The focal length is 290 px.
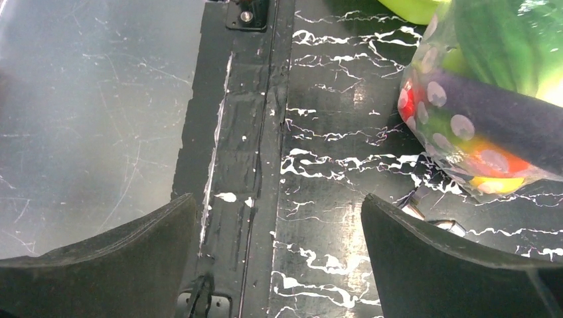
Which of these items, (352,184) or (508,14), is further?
(352,184)

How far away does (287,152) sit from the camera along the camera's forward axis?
0.420 metres

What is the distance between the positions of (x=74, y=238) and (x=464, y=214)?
540 millimetres

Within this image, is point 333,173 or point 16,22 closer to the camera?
point 333,173

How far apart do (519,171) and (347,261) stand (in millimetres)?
214

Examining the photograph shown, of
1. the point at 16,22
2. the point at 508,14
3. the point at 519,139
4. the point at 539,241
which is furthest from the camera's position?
the point at 16,22

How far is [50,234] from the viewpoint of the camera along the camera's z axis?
1.333 ft

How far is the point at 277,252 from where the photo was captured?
384mm

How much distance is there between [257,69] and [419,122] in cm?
25.8

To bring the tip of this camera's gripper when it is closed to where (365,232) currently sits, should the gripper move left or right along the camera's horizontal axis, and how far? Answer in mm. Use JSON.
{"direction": "right", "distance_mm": 43}

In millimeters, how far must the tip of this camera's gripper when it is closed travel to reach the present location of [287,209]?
254

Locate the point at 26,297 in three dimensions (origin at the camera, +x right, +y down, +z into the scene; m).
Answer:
(-0.047, 0.025, 0.053)

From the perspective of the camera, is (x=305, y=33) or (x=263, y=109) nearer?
(x=263, y=109)

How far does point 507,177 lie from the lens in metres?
0.273

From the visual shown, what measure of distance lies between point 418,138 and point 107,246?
14.96 inches

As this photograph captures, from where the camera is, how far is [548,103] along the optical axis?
0.200 m

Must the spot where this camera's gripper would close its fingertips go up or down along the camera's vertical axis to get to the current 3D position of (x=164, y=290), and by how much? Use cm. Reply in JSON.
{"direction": "down", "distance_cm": 2.9}

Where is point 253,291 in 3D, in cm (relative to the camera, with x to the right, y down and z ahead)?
(-3.7, 16.9, 37.5)

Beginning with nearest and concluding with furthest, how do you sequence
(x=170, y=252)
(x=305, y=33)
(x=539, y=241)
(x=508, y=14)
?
(x=170, y=252) → (x=508, y=14) → (x=539, y=241) → (x=305, y=33)

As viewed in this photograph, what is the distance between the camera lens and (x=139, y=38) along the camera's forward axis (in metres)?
0.487

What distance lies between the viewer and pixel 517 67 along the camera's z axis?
0.206 meters

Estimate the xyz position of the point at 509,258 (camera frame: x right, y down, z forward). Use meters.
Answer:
(0.057, 0.024, 0.072)

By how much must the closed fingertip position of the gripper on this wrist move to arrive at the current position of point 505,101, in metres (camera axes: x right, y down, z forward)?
(0.174, -0.066, 0.070)

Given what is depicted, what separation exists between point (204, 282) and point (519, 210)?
0.428 m

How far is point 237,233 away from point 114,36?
40.2 cm

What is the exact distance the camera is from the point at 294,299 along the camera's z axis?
36.8cm

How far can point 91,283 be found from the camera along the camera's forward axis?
0.066m
